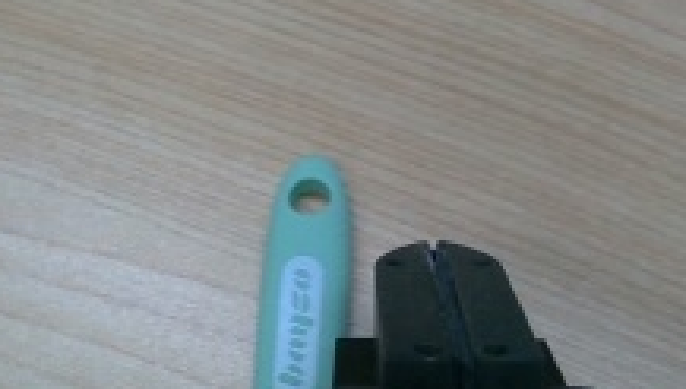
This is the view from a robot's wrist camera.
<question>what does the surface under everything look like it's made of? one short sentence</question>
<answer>It looks like wood or a wood-grain laminate.</answer>
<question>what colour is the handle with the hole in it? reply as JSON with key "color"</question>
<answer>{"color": "teal green"}</answer>
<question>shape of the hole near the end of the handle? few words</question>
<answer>round, slightly oval</answer>
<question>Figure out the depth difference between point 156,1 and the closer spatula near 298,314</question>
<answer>40 millimeters</answer>
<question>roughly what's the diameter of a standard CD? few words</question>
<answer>about 12 cm</answer>
